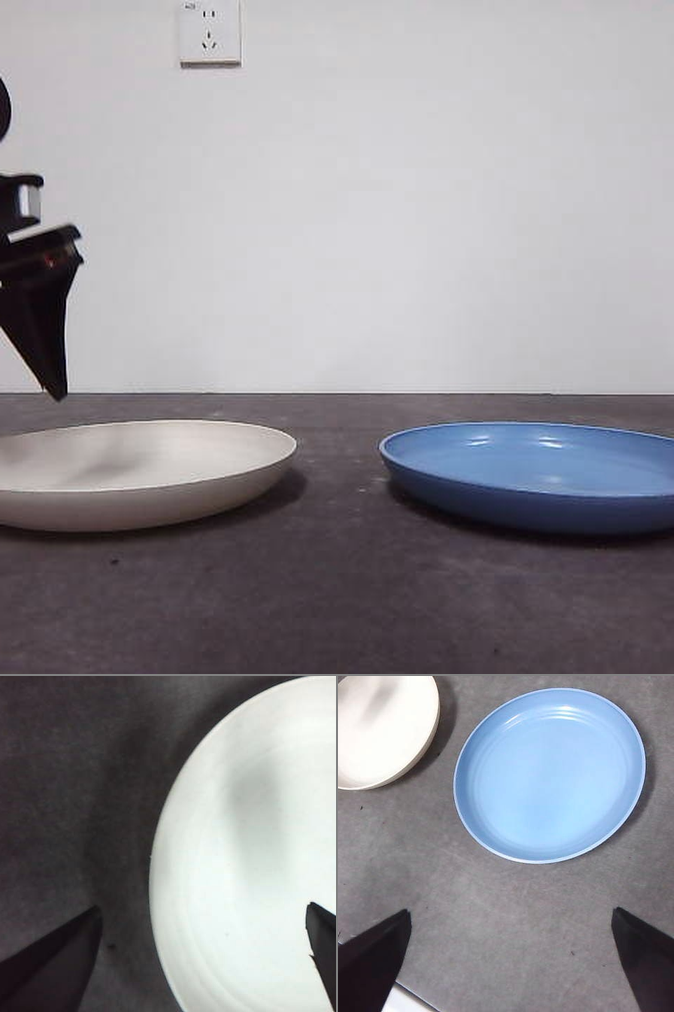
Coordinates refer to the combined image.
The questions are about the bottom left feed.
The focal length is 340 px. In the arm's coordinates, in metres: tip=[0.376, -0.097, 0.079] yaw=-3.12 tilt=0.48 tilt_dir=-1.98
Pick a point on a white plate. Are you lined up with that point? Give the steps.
White plate: at (298, 847)
Where the gripper would land: (189, 899)
Offset right in the picture ≈ 0.063 m
Offset up in the picture ≈ 0.026 m
Picture right, in the arm's axes = (cos(yaw), sin(yaw)) = (cos(-3.12), sin(-3.12)) = (-1.000, -0.022)
Picture up, in the arm's axes = (-sin(yaw), cos(yaw)) = (0.022, -1.000)
Move = offset right × picture right + offset up × picture up = 0.063 × (-1.000, -0.022) + 0.026 × (0.022, -1.000) = (-0.062, -0.027) m
Target = tip + move = (0.376, -0.097) + (-0.062, -0.027) = (0.314, -0.124) m
Distance to move = √((-0.062)² + (-0.027)²) = 0.068 m
Lined up (within 0.02 m)? 0.068 ≥ 0.02, so no
